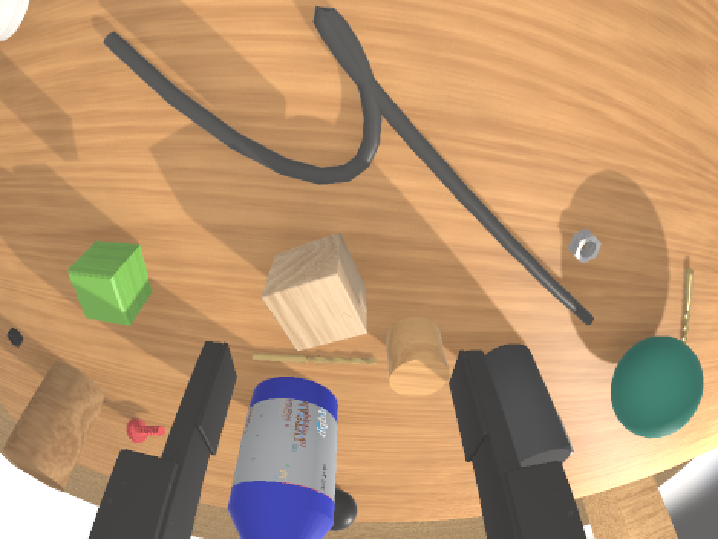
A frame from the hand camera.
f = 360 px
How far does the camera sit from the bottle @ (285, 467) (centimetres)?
14.5 cm

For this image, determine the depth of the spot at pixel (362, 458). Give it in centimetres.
24.6 cm

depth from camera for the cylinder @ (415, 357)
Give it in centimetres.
14.5 cm

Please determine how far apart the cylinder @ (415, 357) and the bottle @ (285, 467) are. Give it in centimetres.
7.8 cm

